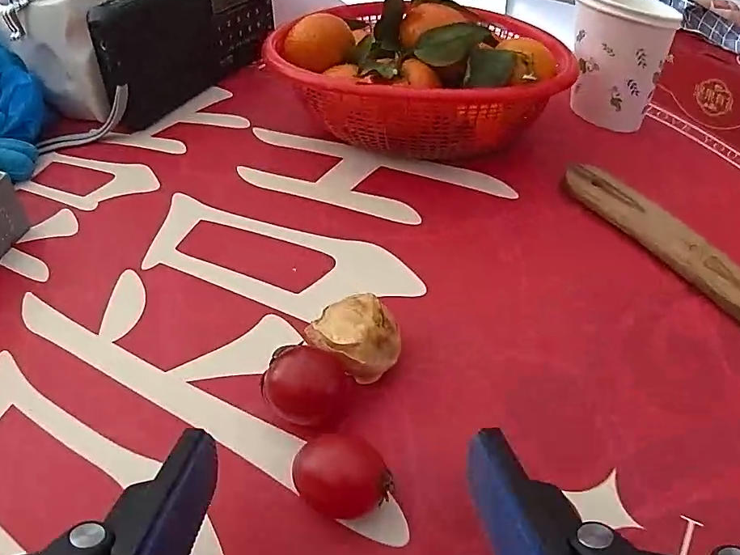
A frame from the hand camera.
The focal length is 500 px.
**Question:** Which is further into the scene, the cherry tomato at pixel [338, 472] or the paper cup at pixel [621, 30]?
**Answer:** Depth comparison of the cherry tomato at pixel [338, 472] and the paper cup at pixel [621, 30]: the farther is the paper cup.

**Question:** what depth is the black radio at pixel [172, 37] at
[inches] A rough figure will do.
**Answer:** In this image, the depth of the black radio at pixel [172, 37] is roughly 11 inches.

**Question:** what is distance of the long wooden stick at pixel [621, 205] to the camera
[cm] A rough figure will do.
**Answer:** From the viewpoint of this photo, the long wooden stick at pixel [621, 205] is 20 centimeters away.

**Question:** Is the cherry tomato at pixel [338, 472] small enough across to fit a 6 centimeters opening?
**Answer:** yes

